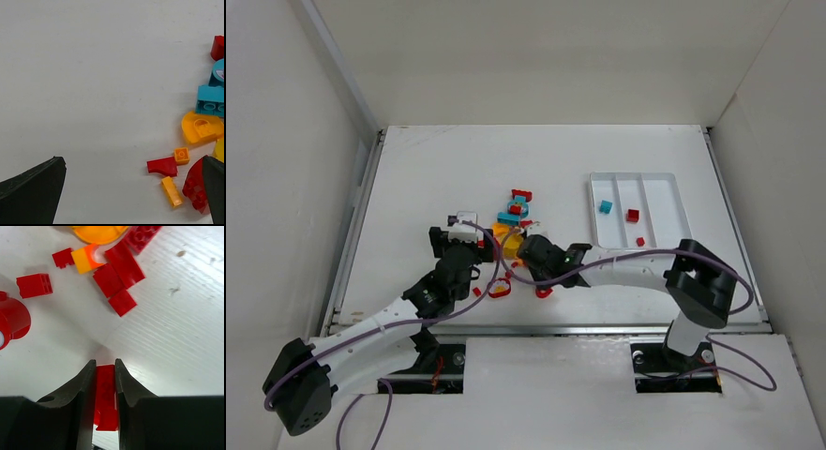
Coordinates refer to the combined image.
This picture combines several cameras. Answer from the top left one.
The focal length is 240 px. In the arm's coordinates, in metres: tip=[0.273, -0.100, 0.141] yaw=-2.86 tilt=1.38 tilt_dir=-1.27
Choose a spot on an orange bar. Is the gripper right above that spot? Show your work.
Orange bar: pixel (171, 190)
Spot straight below the gripper: (145, 206)
Error right in the picture ≈ 0.029 m
Error up in the picture ≈ 0.013 m
Picture right, in the arm's axes = (cos(yaw), sin(yaw)) = (cos(-2.86), sin(-2.86)) = (-0.961, -0.278)
Picture up, in the arm's axes = (-sin(yaw), cos(yaw)) = (0.278, -0.961)
Move = error right · picture right + error up · picture up = 0.029 · (-0.961, -0.278) + 0.013 · (0.278, -0.961) = (-0.024, -0.021) m
Goal = tip + move = (0.273, -0.100) + (-0.024, -0.021) = (0.249, -0.121) m
Length of the move = √((-0.024)² + (-0.021)²) = 0.032 m
Lined up (within 0.02 m)? 0.032 ≥ 0.02, so no
